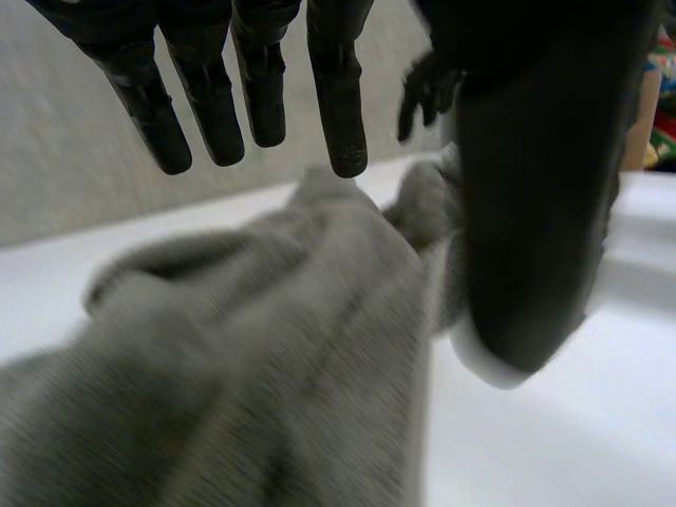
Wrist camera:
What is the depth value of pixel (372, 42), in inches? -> Its depth is about 33.2 in.
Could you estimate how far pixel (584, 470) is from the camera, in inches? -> Its depth is about 9.8 in.
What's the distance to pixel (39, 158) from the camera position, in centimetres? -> Depth: 56.1 cm.
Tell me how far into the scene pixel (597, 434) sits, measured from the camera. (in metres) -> Somewhere near 0.273 m.
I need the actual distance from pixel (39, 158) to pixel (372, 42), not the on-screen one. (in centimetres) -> Roughly 63.2 cm in a straight line.
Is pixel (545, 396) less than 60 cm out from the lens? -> Yep.
